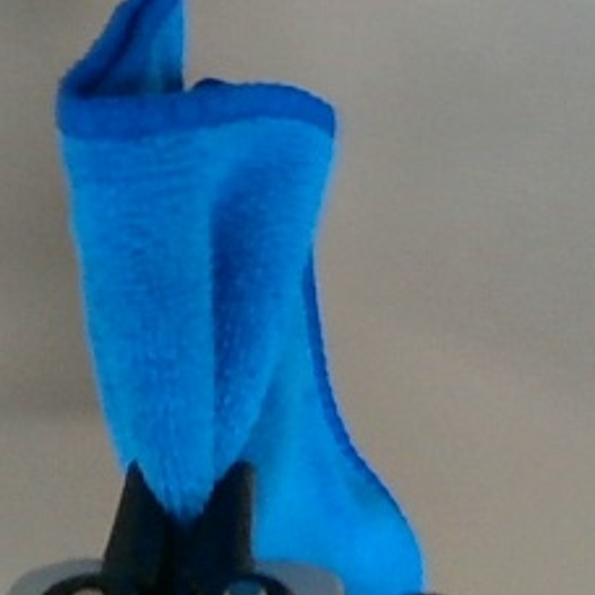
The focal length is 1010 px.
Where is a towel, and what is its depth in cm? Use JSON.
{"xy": [194, 181], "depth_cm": 14.5}
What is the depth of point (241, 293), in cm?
15.7
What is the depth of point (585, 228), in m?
0.369
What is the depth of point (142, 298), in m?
0.143
